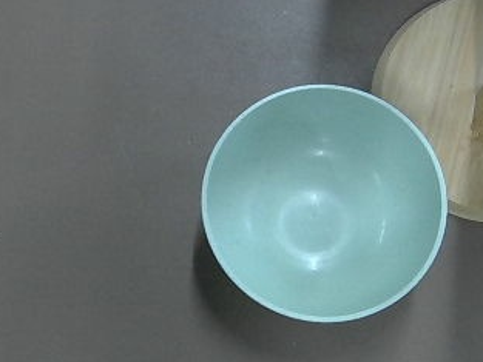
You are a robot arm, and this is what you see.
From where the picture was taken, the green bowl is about 44.0cm away.
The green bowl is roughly 13.4cm across.
